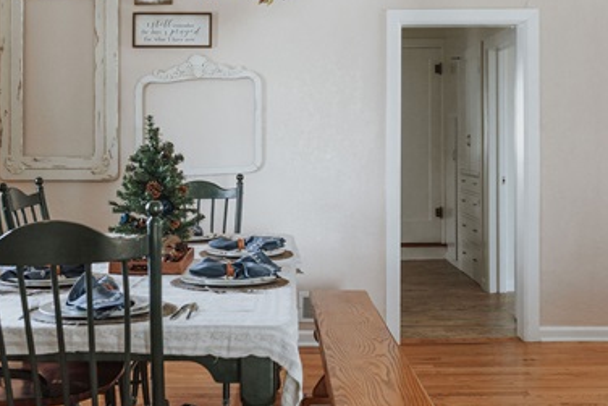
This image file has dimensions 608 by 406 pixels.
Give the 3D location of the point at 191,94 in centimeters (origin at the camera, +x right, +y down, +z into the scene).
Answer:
(-66, -64, 477)

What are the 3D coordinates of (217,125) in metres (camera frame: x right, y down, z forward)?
(-0.51, -0.46, 4.78)

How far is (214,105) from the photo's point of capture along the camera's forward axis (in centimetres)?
477

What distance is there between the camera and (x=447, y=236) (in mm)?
8330

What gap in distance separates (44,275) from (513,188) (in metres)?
3.83

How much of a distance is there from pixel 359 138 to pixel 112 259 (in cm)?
319

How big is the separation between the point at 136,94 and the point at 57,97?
463mm

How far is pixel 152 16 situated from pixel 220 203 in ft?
3.79

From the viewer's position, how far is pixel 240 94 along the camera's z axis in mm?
4762

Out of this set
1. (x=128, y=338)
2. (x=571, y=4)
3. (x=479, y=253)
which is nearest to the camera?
(x=128, y=338)

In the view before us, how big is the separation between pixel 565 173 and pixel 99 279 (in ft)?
10.8

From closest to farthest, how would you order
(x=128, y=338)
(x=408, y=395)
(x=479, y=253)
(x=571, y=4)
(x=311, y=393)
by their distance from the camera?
(x=128, y=338) < (x=408, y=395) < (x=311, y=393) < (x=571, y=4) < (x=479, y=253)

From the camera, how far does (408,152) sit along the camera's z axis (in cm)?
839

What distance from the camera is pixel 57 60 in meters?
4.76

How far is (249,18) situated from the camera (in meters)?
4.73

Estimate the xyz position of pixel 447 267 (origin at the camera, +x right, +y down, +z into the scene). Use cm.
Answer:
(138, 62, 774)

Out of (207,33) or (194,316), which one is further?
(207,33)

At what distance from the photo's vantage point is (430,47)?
830cm

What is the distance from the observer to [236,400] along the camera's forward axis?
12.2ft

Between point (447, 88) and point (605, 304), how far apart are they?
13.0 ft

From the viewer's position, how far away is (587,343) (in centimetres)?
471

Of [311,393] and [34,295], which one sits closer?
[34,295]
